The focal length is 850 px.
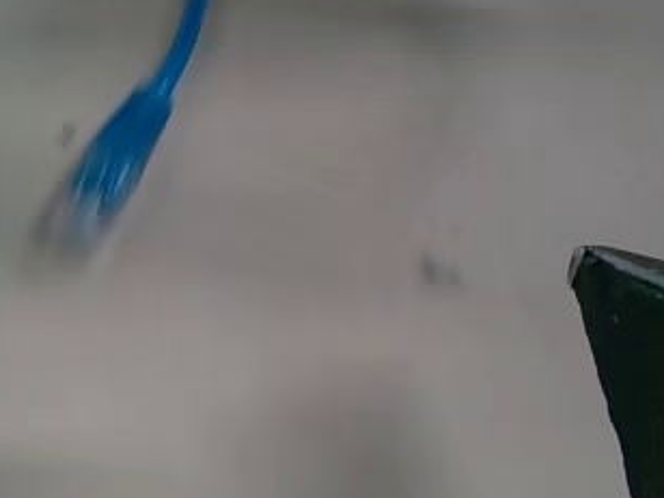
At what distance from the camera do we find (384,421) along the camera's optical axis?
4.70 inches

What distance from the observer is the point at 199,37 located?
17.4 centimetres

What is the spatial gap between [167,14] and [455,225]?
0.254 feet

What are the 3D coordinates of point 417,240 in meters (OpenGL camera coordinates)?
(0.014, 0.001, -0.147)

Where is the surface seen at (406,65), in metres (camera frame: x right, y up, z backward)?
(0.014, 0.037, -0.174)

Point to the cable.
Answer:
[126, 151]

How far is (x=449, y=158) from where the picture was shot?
16.0cm

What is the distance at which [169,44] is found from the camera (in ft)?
0.567

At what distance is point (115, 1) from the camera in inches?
7.08

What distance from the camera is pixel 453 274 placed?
14.2 cm

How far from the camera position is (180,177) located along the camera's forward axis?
153 mm

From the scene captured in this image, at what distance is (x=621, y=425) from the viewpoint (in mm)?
96
